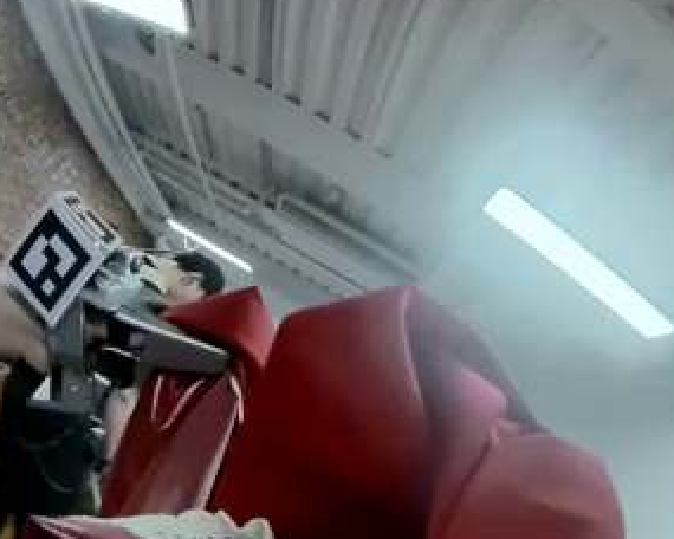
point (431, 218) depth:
2.43 meters
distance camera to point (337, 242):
3.27 meters
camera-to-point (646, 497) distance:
1.42 meters
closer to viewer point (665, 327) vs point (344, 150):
point (665, 327)
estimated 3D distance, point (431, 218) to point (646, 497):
2.53 meters
